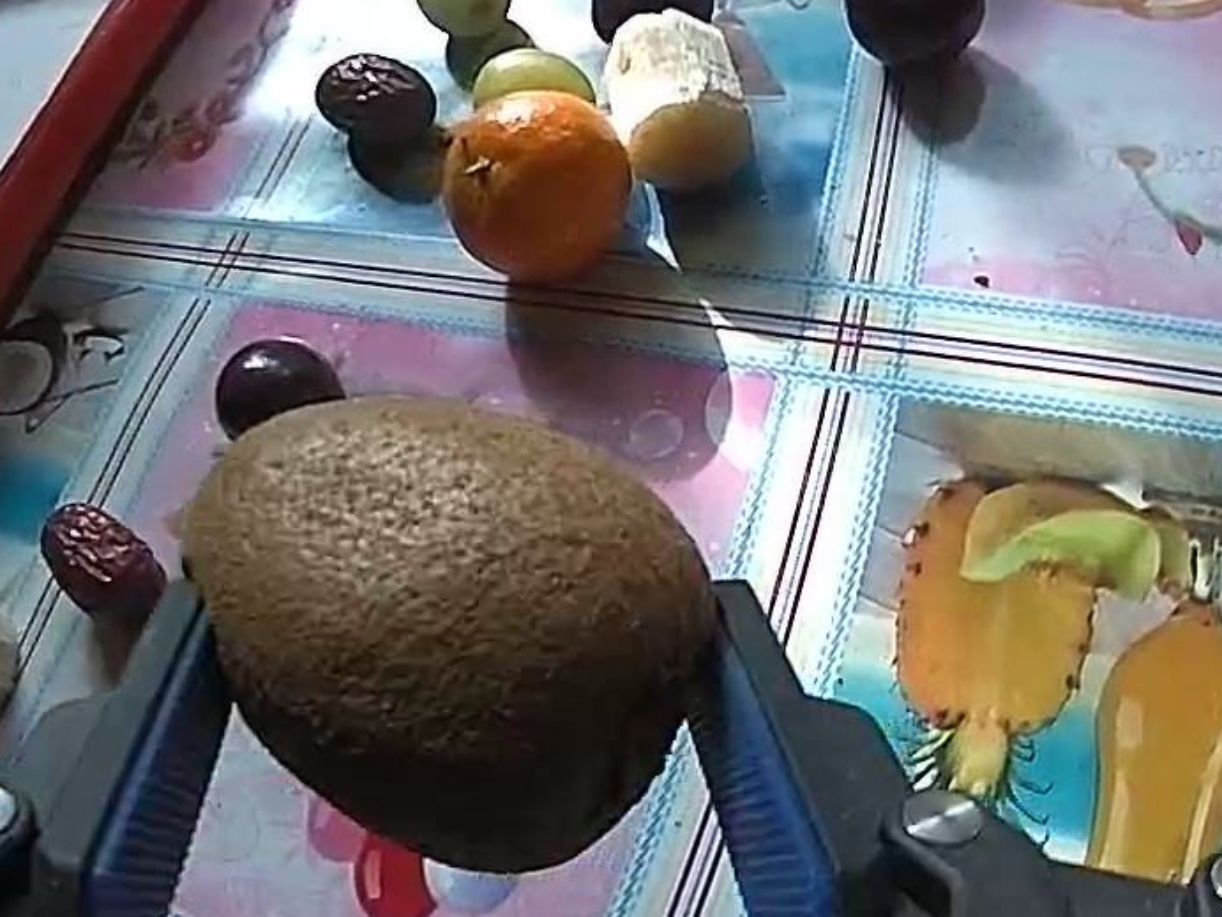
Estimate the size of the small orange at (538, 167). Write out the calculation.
True size ≈ 3.6 cm
Endpoints: (538, 90), (538, 281)
Apparent size = 281 - 90 = 191 px
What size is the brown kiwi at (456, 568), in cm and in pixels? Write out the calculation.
True size ≈ 4.4 cm
Endpoints: (344, 811), (525, 421)
Apparent size = √((525 - 344)² + (811 - 421)²) = 430 px
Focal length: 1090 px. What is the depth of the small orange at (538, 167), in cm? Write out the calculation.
Depth = focal length × true size / apparent size = 1090 × 3.6 / 191 = 20.5 cm
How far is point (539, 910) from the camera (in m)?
0.152
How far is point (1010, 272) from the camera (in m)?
0.185
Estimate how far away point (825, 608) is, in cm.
16.4
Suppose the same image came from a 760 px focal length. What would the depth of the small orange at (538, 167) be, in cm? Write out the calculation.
Depth = focal length × true size / apparent size = 760 × 3.6 / 191 = 14.3 cm
